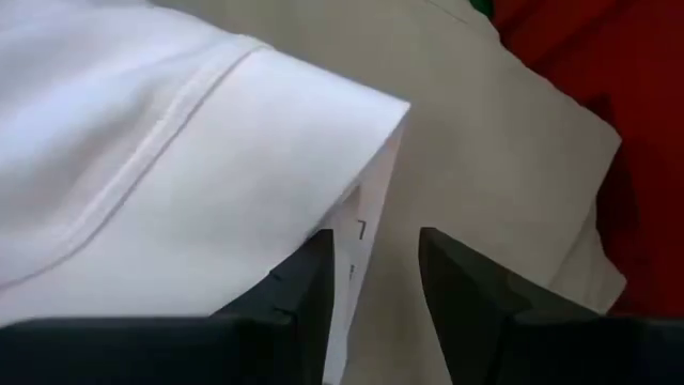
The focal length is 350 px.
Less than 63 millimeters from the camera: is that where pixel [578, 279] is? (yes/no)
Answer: No
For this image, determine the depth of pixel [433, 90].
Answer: ~133 millimeters
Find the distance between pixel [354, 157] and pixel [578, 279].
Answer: ~90 millimeters
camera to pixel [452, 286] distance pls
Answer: ~81 millimeters
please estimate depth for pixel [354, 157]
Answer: ~91 millimeters
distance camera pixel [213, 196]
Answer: ~85 millimeters
